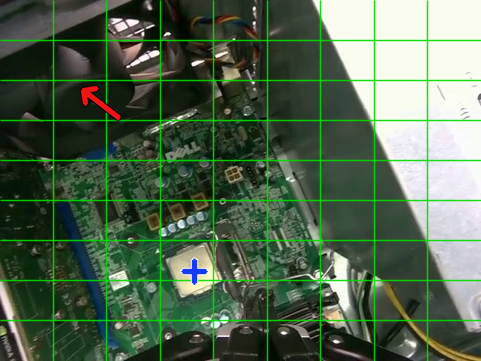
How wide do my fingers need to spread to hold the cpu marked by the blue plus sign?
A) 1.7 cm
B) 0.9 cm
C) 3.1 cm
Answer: C)
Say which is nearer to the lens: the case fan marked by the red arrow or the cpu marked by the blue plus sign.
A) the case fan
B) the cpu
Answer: A)
